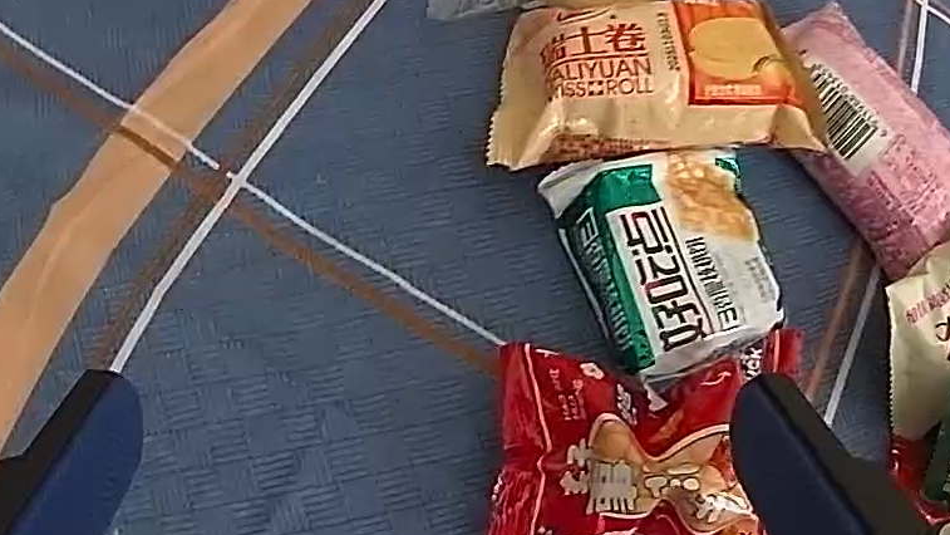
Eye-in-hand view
<question>What would you say the width of the yellow bread packet near column 633, row 78 is in inches?</question>
<answer>1.7</answer>
<question>How far from the camera would you say the crinkled red snack packet near column 611, row 457 is in inches?</question>
<answer>6.6</answer>
<question>Guess how far the yellow bread packet near column 633, row 78 is from the lens. Measure in inches.</question>
<answer>8.3</answer>
